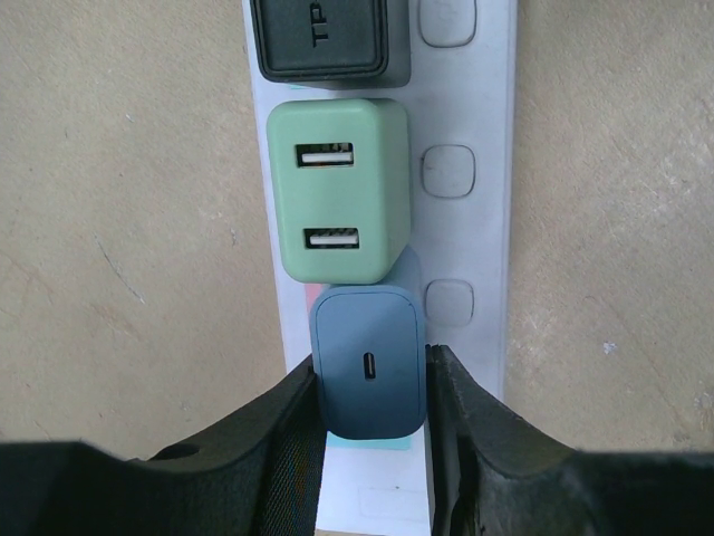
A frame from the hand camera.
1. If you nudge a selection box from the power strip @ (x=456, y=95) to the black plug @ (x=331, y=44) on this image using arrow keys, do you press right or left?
Left
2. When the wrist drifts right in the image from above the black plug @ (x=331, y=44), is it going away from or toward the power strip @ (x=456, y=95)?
Toward
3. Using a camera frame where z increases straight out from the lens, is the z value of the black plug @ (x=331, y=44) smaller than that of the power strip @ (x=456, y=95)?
Yes
